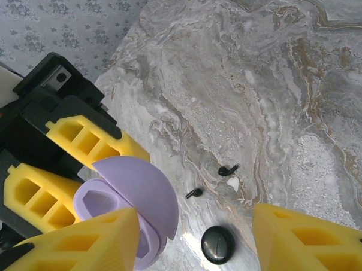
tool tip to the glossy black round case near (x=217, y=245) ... 25.6 cm
